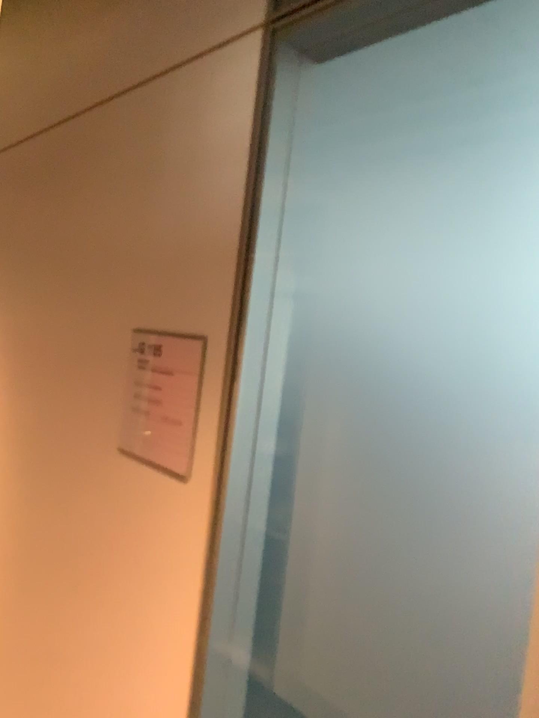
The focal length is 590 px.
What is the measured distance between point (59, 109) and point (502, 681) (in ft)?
4.51

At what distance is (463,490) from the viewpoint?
2.17ft

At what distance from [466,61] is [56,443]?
101 cm

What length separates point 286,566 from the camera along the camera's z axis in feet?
2.81

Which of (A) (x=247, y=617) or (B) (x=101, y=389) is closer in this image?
(A) (x=247, y=617)

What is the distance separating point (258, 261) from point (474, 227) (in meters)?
0.29

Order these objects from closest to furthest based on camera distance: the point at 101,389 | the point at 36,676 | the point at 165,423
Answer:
the point at 165,423 → the point at 101,389 → the point at 36,676

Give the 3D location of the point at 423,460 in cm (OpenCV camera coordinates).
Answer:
(18, 13, 70)

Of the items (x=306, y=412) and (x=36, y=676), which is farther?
(x=36, y=676)

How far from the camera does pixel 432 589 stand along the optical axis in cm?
68

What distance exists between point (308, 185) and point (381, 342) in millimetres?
271

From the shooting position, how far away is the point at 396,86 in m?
0.77

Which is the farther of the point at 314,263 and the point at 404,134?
the point at 314,263

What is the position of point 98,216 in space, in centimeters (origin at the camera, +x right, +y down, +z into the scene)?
(-33, -27, 117)

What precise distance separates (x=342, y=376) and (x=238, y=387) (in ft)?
0.47

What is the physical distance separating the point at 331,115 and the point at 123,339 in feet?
1.68

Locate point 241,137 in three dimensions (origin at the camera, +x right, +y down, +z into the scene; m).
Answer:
(-0.04, -0.30, 0.84)

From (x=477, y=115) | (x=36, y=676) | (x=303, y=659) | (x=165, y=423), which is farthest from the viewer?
(x=36, y=676)

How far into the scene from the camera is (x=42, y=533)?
126 cm

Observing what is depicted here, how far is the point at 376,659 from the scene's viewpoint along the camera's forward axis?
727 mm

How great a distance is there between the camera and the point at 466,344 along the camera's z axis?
0.67 meters

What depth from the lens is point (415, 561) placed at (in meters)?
0.70

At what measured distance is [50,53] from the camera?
143cm
